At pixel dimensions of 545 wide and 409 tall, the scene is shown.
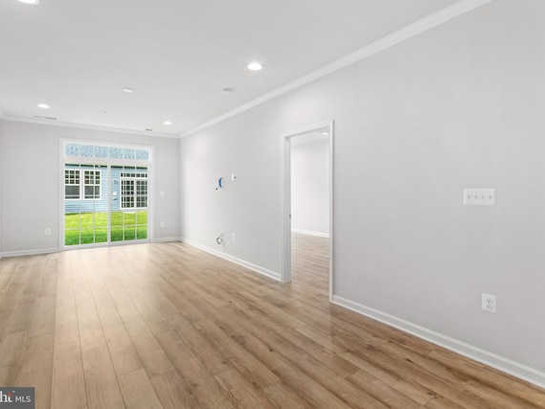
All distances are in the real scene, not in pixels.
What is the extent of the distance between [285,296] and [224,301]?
2.44 feet

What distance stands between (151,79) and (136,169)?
397 cm

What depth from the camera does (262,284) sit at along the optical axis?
406 cm

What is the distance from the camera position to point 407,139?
2.64 meters

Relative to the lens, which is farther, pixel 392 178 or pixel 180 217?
pixel 180 217

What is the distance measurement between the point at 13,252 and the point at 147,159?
3.26 metres

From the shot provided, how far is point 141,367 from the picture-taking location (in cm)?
212

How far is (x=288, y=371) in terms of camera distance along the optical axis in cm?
208

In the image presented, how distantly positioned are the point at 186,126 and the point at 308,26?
4607mm

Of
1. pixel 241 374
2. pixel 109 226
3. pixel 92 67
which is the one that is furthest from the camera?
pixel 109 226

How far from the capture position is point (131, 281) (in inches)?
165

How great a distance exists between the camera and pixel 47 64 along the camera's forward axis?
3341mm

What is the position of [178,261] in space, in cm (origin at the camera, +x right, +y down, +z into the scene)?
(-171, 105, 533)

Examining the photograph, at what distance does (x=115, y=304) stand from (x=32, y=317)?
74 centimetres

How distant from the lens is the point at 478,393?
5.99 feet

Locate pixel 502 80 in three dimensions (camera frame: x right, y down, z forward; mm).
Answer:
(1636, -879, 2065)

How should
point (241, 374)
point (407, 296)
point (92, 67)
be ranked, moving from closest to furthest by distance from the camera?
point (241, 374) < point (407, 296) < point (92, 67)

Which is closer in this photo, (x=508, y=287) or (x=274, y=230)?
(x=508, y=287)

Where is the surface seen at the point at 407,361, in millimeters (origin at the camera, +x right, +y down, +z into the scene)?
(1011, 1178, 2179)

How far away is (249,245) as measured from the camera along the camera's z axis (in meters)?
4.85

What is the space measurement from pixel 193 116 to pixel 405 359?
5.17 meters

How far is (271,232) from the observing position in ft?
14.2

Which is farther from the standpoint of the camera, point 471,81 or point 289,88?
point 289,88
